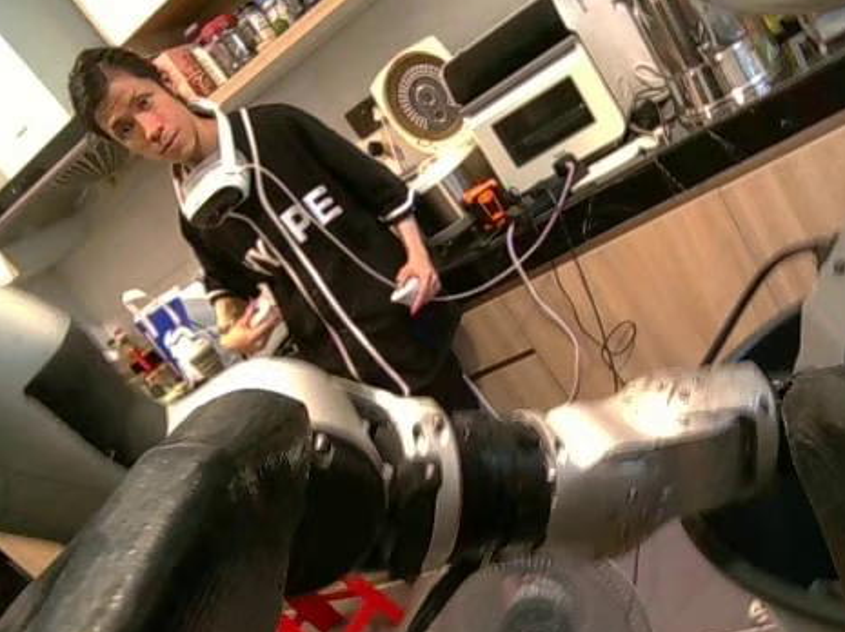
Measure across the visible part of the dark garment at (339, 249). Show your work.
Actual span ≈ 32.5 cm
Opposite edges: (288, 329), (390, 172)
Span in pixels = √((390 - 288)² + (329 - 172)²) = 187 px
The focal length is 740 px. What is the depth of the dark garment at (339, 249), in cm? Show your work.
Distance = focal length × actual span / span in pixels = 740 × 32.5 / 187 = 128.6 cm
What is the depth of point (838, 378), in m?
0.094
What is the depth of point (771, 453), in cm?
30.3
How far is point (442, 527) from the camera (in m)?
0.253
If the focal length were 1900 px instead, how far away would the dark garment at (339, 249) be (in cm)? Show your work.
Distance = focal length × actual span / span in pixels = 1900 × 32.5 / 187 = 330.2 cm
